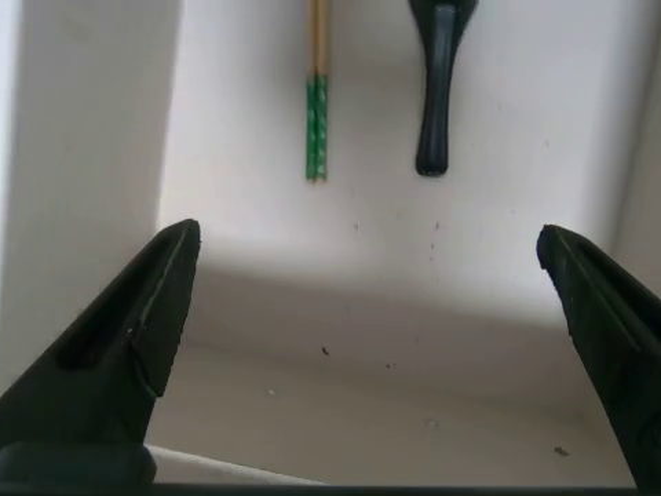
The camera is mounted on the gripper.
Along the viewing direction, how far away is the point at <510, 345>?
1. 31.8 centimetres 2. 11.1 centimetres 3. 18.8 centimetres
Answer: 1
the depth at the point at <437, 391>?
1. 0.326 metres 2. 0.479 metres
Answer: 1
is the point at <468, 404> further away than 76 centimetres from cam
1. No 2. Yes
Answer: 1
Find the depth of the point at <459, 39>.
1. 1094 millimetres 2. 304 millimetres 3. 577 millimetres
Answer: 2
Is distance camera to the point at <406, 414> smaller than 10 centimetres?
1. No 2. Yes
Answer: 1
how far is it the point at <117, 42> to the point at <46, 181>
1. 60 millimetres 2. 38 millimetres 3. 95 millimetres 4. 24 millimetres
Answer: 3
